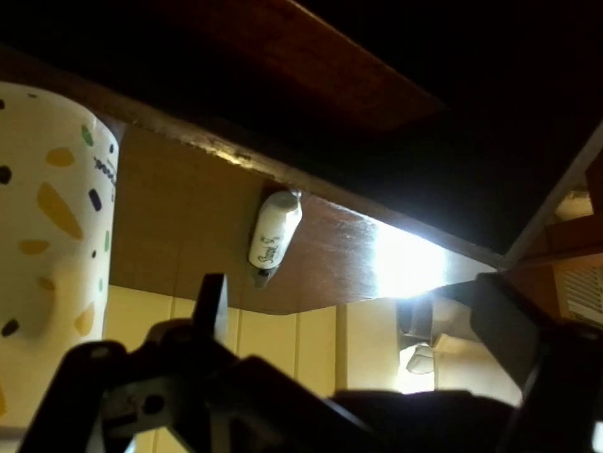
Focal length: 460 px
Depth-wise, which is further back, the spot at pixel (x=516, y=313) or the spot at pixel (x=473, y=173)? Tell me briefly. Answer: The spot at pixel (x=473, y=173) is further away.
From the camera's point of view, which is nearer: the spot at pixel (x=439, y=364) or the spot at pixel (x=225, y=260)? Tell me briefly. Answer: I'd say the spot at pixel (x=225, y=260).
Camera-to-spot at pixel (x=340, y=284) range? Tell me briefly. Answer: The spot at pixel (x=340, y=284) sits about 37.4 centimeters away.
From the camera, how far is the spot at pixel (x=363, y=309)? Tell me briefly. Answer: About 62.9 centimeters.
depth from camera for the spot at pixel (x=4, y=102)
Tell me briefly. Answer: Close to 14.2 centimeters.
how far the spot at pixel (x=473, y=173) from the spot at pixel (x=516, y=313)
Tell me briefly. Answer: My estimate is 21.7 centimeters.
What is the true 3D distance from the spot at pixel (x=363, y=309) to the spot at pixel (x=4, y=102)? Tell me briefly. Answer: Roughly 54.1 centimeters.
